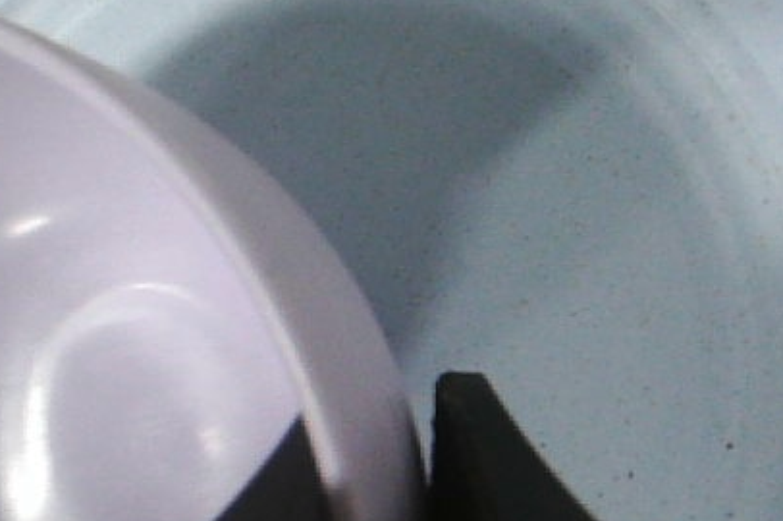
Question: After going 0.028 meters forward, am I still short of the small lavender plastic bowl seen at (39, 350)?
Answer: Yes.

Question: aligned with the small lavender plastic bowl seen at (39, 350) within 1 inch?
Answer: No.

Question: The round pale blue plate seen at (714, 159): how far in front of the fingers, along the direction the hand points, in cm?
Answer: ~5.5 centimeters.

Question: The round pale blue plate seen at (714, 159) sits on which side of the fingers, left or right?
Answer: Right.

